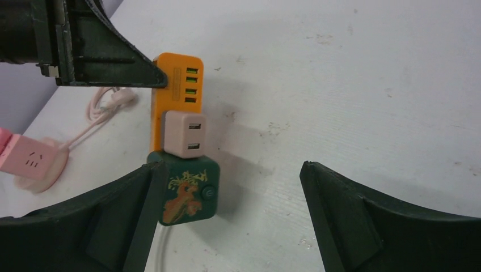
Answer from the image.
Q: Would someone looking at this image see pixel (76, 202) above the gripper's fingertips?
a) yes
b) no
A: b
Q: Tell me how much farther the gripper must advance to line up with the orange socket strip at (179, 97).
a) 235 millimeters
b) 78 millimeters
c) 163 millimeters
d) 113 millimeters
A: d
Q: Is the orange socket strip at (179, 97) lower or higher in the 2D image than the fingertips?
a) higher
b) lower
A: a
